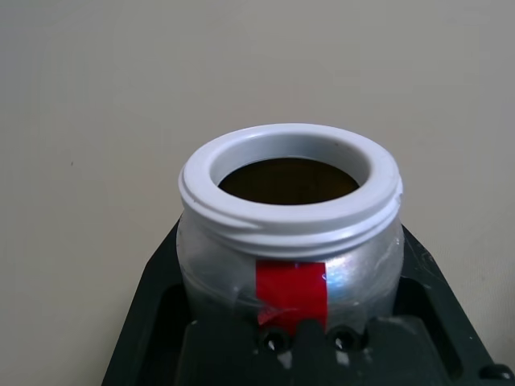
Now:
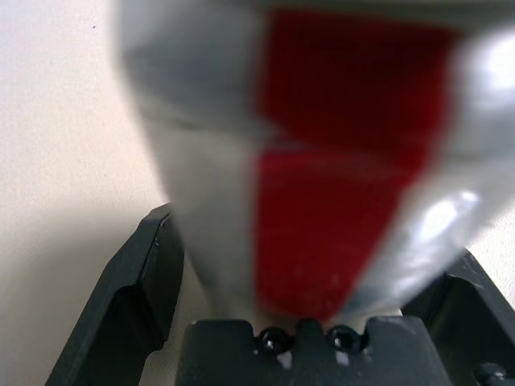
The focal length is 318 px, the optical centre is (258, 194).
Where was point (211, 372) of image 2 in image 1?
on the gripper
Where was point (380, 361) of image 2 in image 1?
on the gripper
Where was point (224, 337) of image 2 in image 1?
on the gripper
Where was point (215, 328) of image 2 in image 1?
on the gripper
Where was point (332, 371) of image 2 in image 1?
on the gripper
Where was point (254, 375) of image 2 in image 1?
on the gripper
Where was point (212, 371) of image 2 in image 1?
on the gripper
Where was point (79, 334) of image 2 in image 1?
on the gripper
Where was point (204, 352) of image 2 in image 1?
on the gripper
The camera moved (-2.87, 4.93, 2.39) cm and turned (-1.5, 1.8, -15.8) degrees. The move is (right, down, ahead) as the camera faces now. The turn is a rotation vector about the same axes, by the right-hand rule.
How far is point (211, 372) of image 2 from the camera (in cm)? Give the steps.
Same point in image 1: it moves with the camera, so can't triangulate
Estimated depth ≈ 5.6 cm
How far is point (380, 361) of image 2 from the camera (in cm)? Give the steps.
Same point in image 1: it moves with the camera, so can't triangulate
Estimated depth ≈ 5.5 cm
